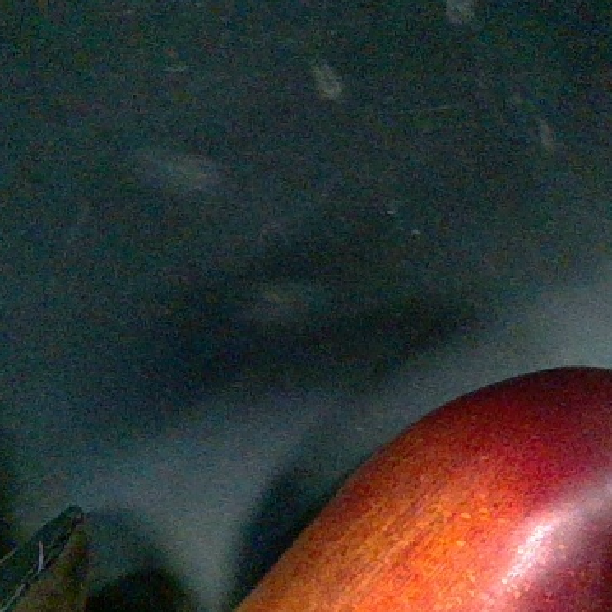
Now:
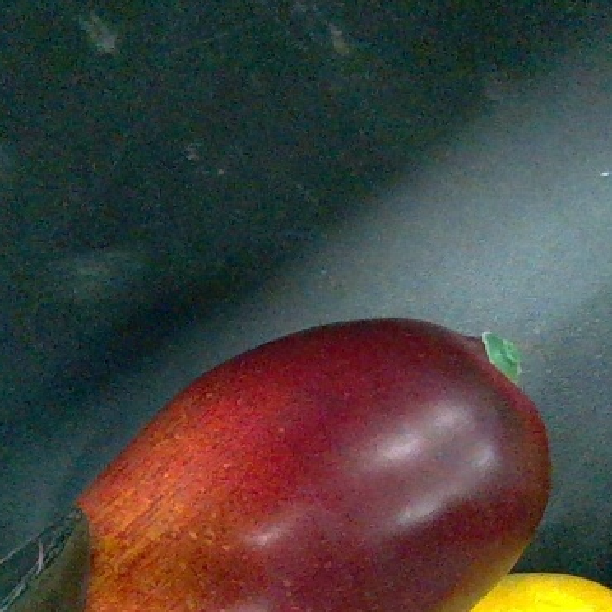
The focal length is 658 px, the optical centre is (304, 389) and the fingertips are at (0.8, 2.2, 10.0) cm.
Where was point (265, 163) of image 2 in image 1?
[458, 231]
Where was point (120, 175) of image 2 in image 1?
[322, 215]
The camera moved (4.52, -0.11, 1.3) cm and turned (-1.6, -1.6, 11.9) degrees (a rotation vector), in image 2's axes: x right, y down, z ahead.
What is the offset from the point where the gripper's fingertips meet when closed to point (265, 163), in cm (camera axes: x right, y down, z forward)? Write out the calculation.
In image 1: (458, 231)
Lens distortion: small
Corrected for the turn = (458, 231) rotated by (1.6, 1.6, -11.9) degrees = (440, 180)
Parallax in x = 440 - 265 = 175 px
Pixels from centre = 440 - 304 = 136 px
Depth = (focal length * move right - pixels from centre * move ahead) / parallax = (658 * 4.52 - 136 * 1.3) / 175 = (2974.16 - 176.8) / 175 = 2797.36 / 175 = 16.0 cm
Right of the camera = (x - centre x) * depth / focal length = (265 - 304) * 16.0 / 658 = -0.9 cm
Down from the camera = (y - centre y) * depth / focal length = (163 - 389) * 16.0 / 658 = -5.5 cm
Offset = (right, down, depth) - fingertips = (-0.9, -5.5, 16.0) - (0.8, 2.2, 10.0) = (-1.7, -7.7, 6.0) cm
Would the fingertips close on that exact spot? no
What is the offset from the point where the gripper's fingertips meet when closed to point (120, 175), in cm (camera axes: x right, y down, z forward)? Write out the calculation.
In image 1: (322, 215)
Lens distortion: small
Corrected for the turn = (322, 215) rotated by (1.6, 1.6, -11.9) degrees = (302, 193)
Parallax in x = 302 - 120 = 182 px
Pixels from centre = 302 - 304 = -2 px
Depth = (focal length * move right - pixels from centre * move ahead) / parallax = (658 * 4.52 - (-2) * 1.3) / 182 = (2974.16 - (-2.6)) / 182 = 2976.76 / 182 = 16.4 cm
Right of the camera = (x - centre x) * depth / focal length = (120 - 304) * 16.4 / 658 = -4.6 cm
Down from the camera = (y - centre y) * depth / focal length = (175 - 389) * 16.4 / 658 = -5.3 cm
Offset = (right, down, depth) - fingertips = (-4.6, -5.3, 16.4) - (0.8, 2.2, 10.0) = (-5.4, -7.5, 6.4) cm
Would the fingertips close on that exact spot? no
